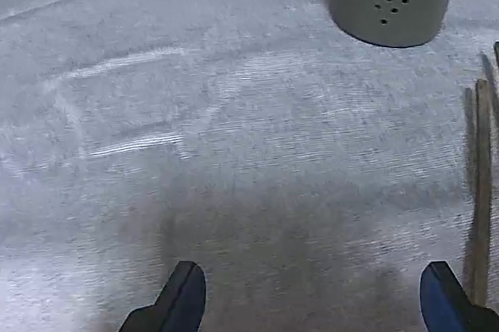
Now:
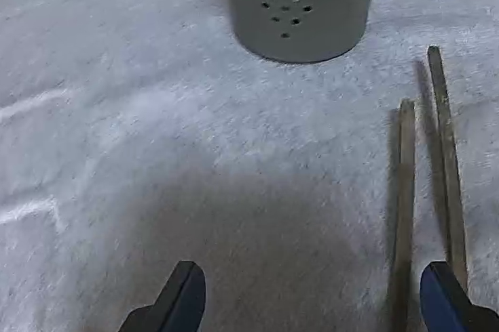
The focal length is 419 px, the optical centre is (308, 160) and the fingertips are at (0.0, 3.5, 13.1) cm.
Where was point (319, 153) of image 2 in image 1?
[413, 115]
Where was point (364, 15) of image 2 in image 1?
[442, 13]
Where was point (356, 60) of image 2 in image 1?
[435, 49]
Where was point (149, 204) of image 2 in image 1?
[270, 143]
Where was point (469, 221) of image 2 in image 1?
out of view
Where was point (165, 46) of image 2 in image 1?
[270, 23]
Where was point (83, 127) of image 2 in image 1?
[201, 80]
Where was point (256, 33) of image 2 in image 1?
[357, 18]
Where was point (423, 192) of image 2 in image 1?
[495, 150]
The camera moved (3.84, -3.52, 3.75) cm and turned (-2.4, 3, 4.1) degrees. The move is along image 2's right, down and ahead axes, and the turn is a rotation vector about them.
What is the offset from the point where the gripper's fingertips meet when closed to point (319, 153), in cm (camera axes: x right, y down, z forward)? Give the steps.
Same point in image 1: (413, 115)
Lens distortion: small
Without the rotation = (413, 115) rotated by (2.4, -3, -4.1) degrees = (386, 91)
Shift in x = 386 - 319 = 67 px
Pixels from centre = 386 - 308 = 78 px
Depth = (focal length · move right - pixels from centre · move ahead) / shift = (419 · 3.84 - 78 · 3.75) / 67 = (1608.96 - 292.5) / 67 = 1316.46 / 67 = 19.6 cm
Right of the camera = (x - centre x) · depth / focal length = (319 - 308) · 19.6 / 419 = 0.5 cm
Down from the camera = (y - centre y) · depth / focal length = (153 - 160) · 19.6 / 419 = -0.3 cm
From the fingertips = (right, down, depth) - fingertips = (0.5, -0.3, 19.6) - (0.0, 3.5, 13.1) = (0.5, -3.8, 6.5) cm
Between the fingers? no
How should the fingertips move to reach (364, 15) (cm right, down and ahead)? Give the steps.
Same point in image 1: (442, 13)
Lens distortion: too large to triangulate
Estimated depth ≈ 22.2 cm
Right of the camera ≈ 3.1 cm
Down from the camera ≈ -8.1 cm
From the fingertips = (right, down, depth) - fingertips = (3.1, -8.1, 22.2) - (0.0, 3.5, 13.1) = (3.1, -11.6, 9.1) cm
Between the fingers? no
